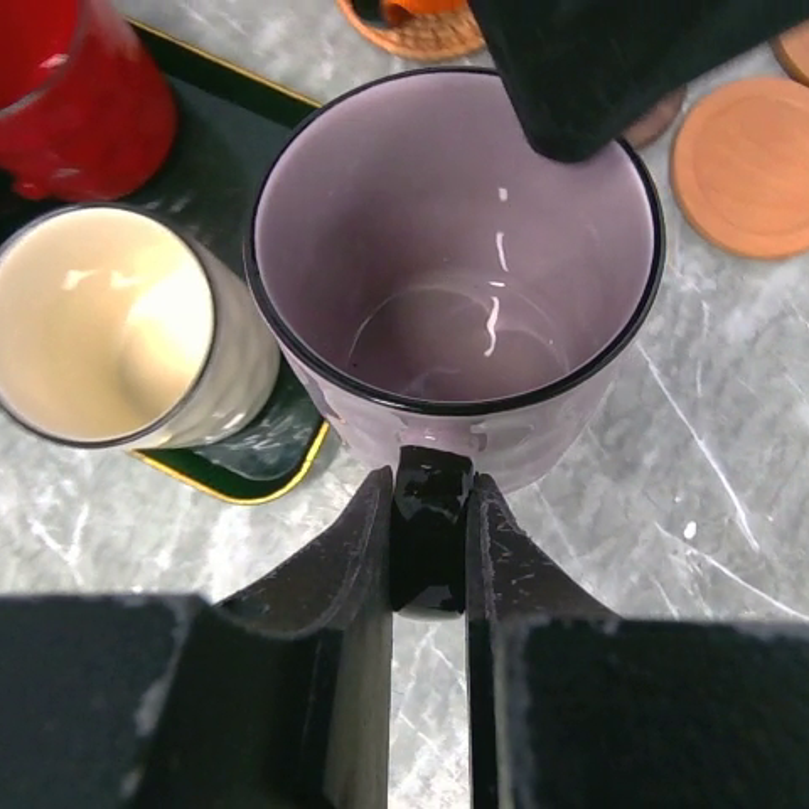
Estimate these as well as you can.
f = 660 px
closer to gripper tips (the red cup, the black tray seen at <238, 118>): the red cup
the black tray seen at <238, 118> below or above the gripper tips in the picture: above
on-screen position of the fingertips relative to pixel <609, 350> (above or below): below
